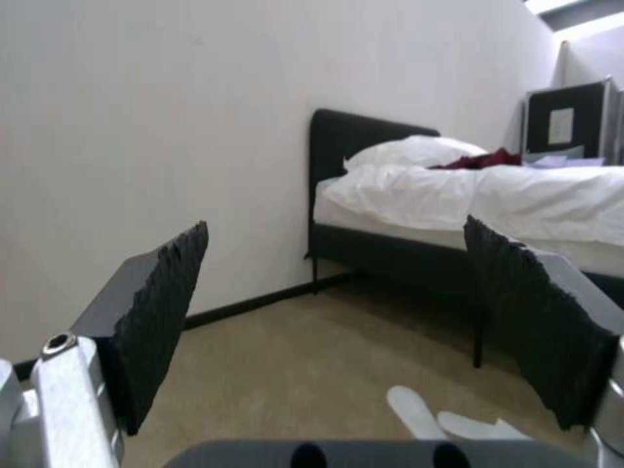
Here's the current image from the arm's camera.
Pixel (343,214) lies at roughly 5.3 ft from the camera.
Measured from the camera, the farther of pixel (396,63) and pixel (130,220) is pixel (396,63).
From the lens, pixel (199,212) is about 4.8 ft away.
